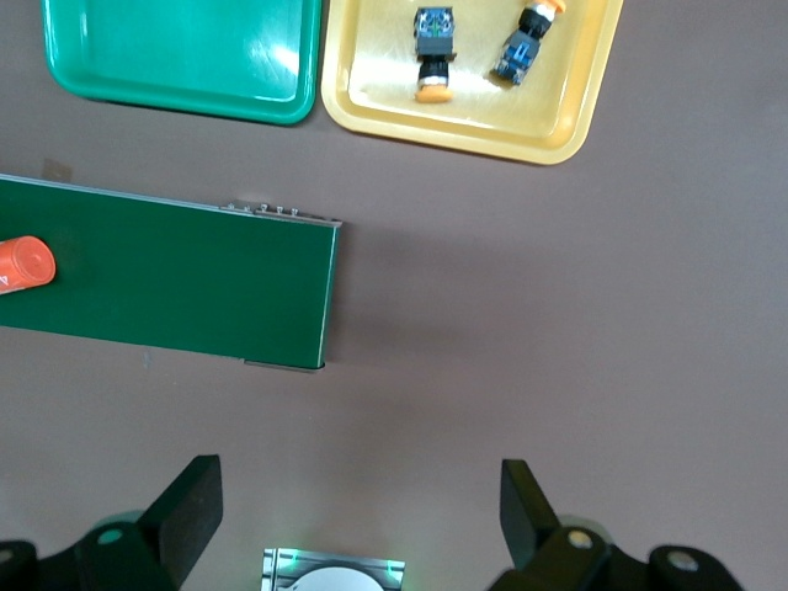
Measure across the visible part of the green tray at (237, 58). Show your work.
Real size ≈ 25.1 cm
Edge pixels: (48, 62), (315, 62)
Apparent size = 315 - 48 = 267 px
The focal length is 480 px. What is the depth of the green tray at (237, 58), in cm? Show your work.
Depth = focal length · real size / apparent size = 480 · 25.1 / 267 = 45.1 cm
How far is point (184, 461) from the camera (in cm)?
61.1
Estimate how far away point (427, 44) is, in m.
0.44
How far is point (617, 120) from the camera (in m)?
0.49
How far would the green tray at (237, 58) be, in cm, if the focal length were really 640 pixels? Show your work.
Depth = focal length · real size / apparent size = 640 · 25.1 / 267 = 60.2 cm
